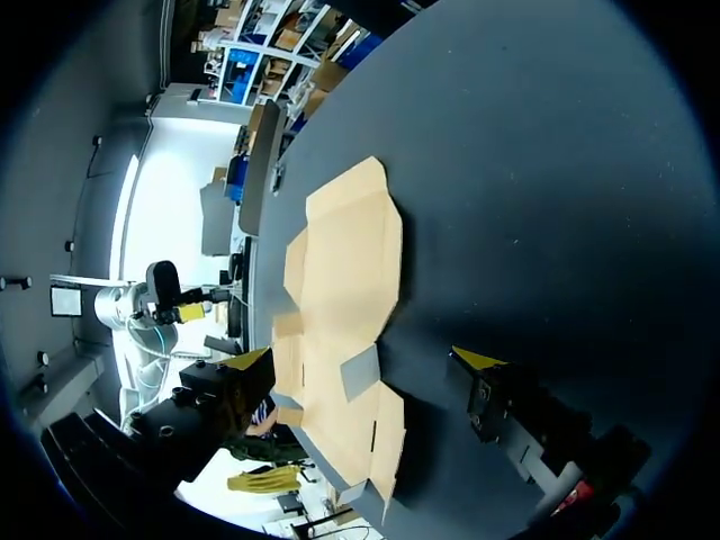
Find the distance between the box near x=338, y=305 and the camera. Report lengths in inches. 10.5in
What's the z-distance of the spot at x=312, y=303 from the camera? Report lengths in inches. 13.0in
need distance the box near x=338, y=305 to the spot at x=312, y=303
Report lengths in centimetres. 7.8cm
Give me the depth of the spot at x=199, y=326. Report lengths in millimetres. 2700mm
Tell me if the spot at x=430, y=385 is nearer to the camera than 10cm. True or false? false
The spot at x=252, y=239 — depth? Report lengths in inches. 54.0in
